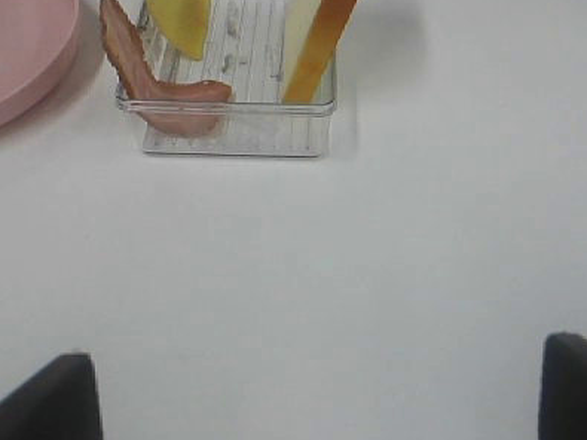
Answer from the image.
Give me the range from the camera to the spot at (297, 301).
40.7cm.
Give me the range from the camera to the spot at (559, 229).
43.5cm.
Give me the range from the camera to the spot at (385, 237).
43.3cm.
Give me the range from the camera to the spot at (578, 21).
55.5cm.
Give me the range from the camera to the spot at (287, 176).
46.5cm.
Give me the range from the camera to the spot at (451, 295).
40.8cm.
